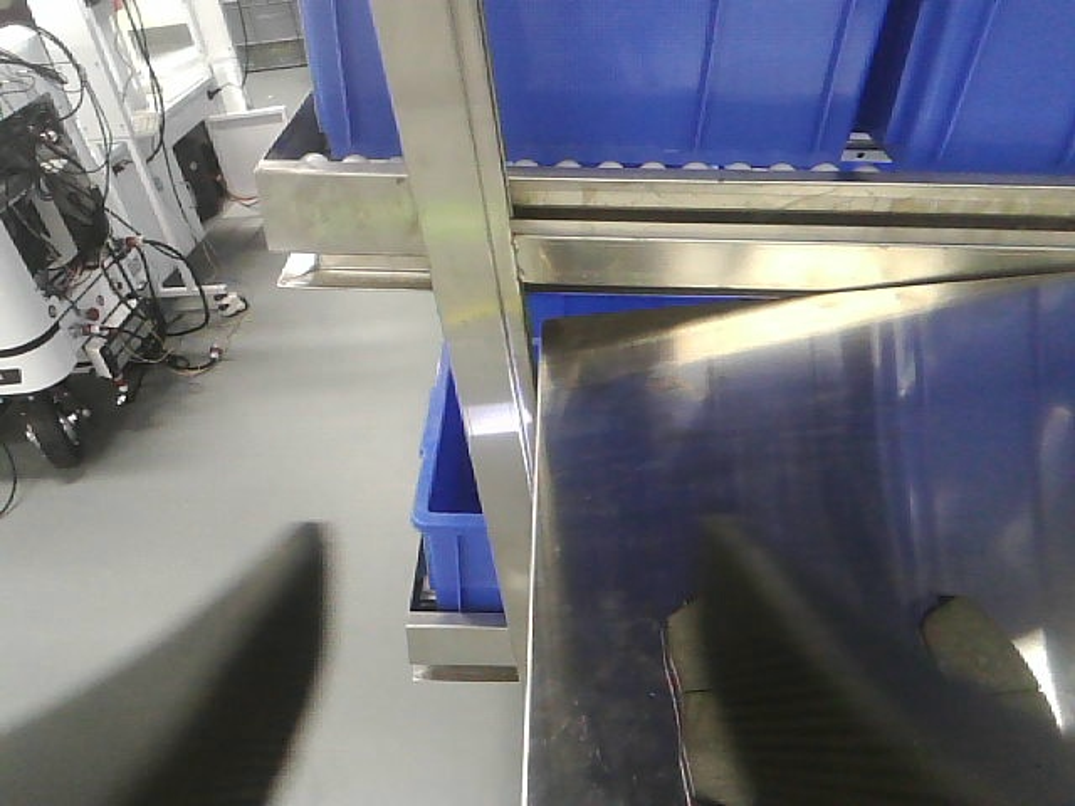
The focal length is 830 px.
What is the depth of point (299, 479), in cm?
173.3
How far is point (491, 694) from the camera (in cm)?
124.7
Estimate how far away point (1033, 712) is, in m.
0.336
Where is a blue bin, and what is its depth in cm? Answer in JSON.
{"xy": [449, 519], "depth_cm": 87.1}
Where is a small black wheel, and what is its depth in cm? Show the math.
Pixel: (51, 429)
Opposite edges: (45, 398), (58, 467)
Apparent size = sqrt((58 - 45)**2 + (467 - 398)**2) = 70 px
Real size ~ 15.9 cm
Depth = focal length * real size / apparent size = 830 * 15.9 / 70 = 188.5 cm
